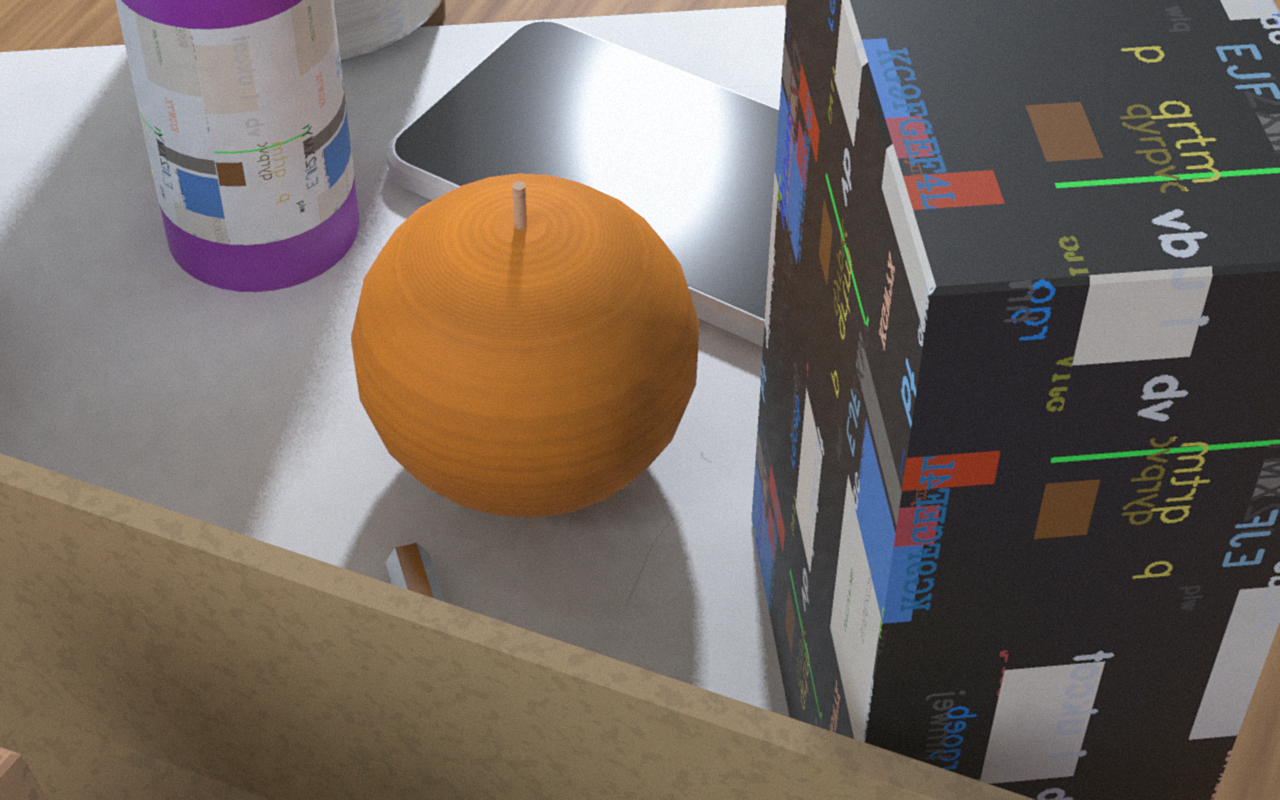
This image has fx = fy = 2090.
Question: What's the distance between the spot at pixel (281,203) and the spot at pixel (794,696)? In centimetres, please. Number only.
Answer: 16.7

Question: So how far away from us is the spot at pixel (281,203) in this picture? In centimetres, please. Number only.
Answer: 47.1

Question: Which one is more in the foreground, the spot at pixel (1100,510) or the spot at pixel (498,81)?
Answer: spot at pixel (1100,510)

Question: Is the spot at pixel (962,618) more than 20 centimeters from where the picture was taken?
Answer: yes

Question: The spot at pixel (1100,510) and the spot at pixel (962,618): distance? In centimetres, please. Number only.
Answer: 2.8

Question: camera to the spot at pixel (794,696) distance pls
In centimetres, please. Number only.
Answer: 39.6

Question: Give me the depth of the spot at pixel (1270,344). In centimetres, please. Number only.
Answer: 26.8

